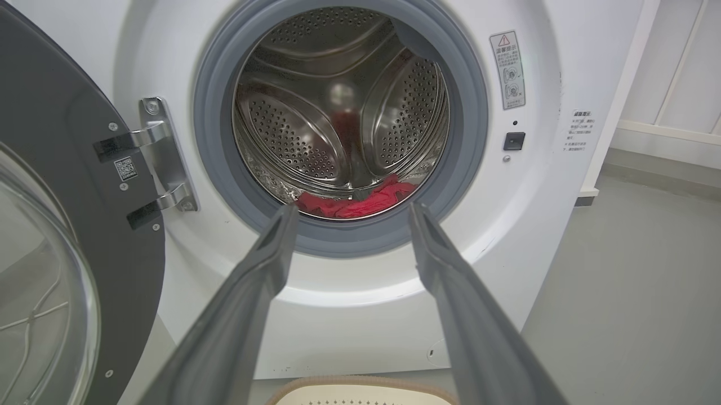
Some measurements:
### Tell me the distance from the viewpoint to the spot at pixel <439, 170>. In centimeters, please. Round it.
40

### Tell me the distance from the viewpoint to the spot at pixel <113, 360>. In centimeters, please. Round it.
27

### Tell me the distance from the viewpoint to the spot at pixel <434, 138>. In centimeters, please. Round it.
71

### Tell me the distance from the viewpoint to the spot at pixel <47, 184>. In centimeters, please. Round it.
21

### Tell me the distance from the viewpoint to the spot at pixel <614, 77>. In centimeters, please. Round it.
29

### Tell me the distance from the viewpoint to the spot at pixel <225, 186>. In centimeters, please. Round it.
35

